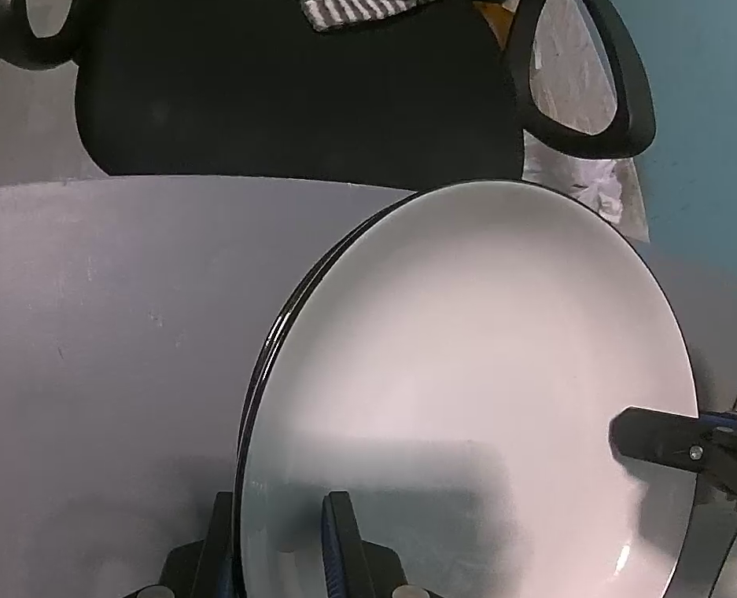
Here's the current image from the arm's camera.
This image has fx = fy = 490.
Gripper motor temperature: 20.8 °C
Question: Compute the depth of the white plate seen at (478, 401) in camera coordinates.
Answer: The camera is 14.4 centimetres from the white plate seen at (478, 401).

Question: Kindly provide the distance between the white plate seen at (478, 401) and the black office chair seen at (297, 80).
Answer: I'd say 38.7 centimetres.

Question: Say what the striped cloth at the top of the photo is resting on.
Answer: The striped cloth is on the black seat-like object.

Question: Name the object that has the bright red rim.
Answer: No red rim is visible; the plate's rim is black.

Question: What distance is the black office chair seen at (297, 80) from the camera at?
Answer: 43.0 centimetres from the camera.

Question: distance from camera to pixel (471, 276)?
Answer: 14.0 centimetres.

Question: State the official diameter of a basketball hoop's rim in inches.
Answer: 18 inches

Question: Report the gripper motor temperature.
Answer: 20.8 °C

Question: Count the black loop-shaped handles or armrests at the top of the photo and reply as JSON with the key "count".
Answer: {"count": 2}

